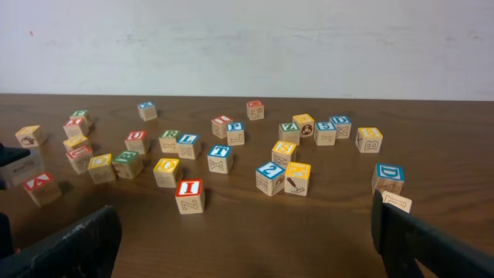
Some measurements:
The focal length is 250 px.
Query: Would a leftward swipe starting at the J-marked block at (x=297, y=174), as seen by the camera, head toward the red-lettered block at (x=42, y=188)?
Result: Yes
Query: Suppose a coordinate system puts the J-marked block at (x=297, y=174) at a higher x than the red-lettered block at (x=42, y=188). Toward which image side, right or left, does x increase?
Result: Right
